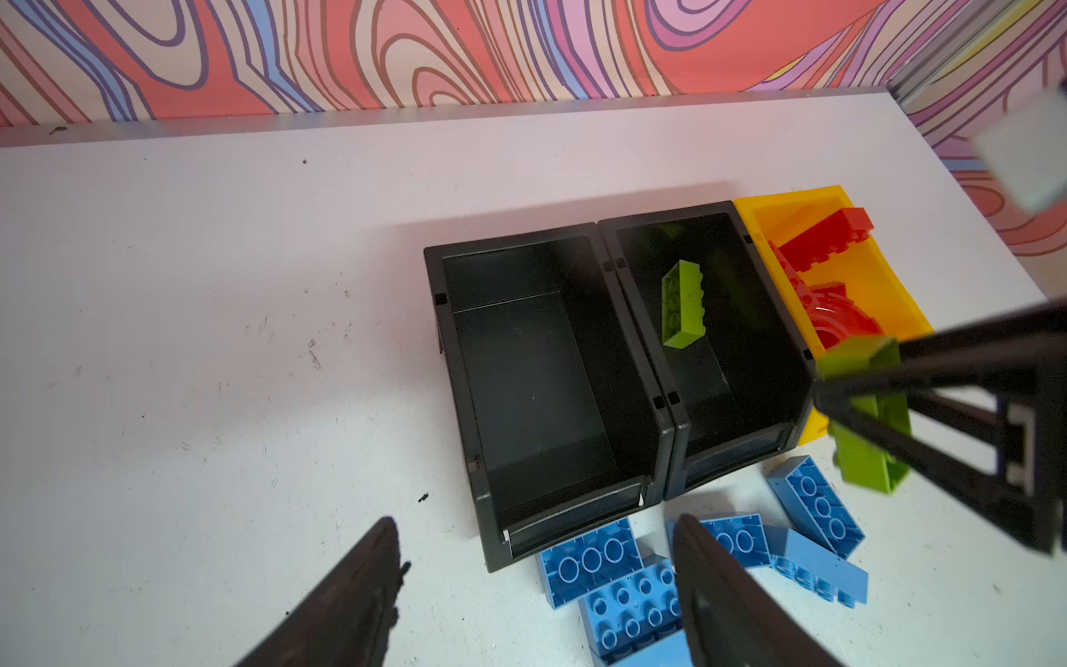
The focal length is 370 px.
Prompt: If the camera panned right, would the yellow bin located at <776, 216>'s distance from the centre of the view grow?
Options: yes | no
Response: no

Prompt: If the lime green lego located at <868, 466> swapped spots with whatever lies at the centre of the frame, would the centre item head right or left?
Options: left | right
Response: right

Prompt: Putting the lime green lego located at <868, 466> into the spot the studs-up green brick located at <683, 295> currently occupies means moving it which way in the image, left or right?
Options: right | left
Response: left

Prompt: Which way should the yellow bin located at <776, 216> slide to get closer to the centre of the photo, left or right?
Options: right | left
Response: left

